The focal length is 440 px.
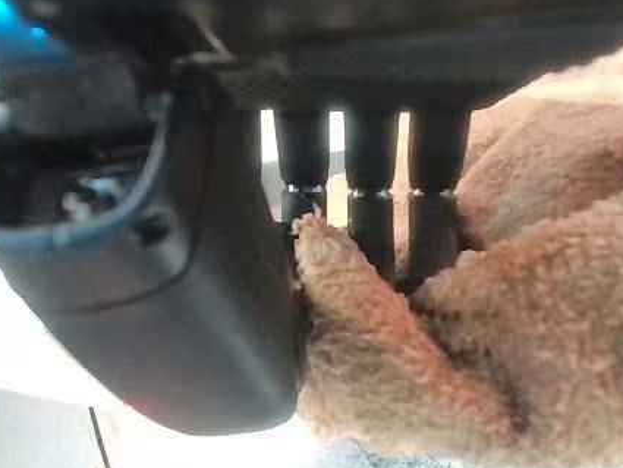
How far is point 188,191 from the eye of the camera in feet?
0.182

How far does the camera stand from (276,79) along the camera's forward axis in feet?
0.211

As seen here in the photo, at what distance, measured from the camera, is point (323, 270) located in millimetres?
85

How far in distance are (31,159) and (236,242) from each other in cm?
2.8

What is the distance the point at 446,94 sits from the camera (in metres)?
0.073

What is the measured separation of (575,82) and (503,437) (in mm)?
96

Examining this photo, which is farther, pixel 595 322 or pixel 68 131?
pixel 595 322

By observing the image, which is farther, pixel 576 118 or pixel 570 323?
pixel 576 118

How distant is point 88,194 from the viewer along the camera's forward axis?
5.1 centimetres

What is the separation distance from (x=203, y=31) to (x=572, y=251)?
75 mm

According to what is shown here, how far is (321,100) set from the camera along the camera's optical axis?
7.2 cm

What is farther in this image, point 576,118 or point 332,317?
point 576,118

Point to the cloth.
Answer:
(598, 308)

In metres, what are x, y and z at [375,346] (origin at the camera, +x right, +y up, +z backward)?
(0.012, -0.021, -0.081)

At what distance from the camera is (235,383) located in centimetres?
7.4

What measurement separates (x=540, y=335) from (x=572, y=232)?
2.1 centimetres

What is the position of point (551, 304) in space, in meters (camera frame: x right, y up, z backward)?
(0.046, -0.013, -0.082)

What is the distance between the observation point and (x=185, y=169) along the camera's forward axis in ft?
0.180
